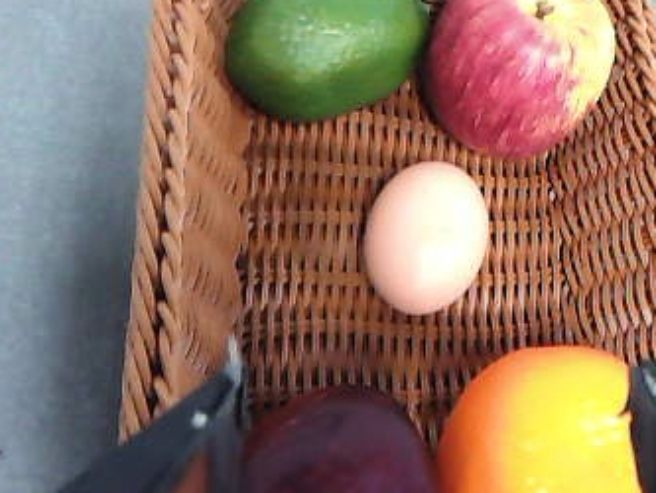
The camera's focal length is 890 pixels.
Query: Looking at the egg and the apple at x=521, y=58, which would be longer if you measured them in real life?
Result: the apple
Query: To place the orange at x=536, y=464 at the egg, which direction across the image would it travel, left or right?
Result: left
Query: In the image, is the orange at x=536, y=464 up or down from the apple?
Result: down
Query: On the screen, to get to the egg, which vertical direction does the green fruit at x=328, y=40 need to take?
Result: down
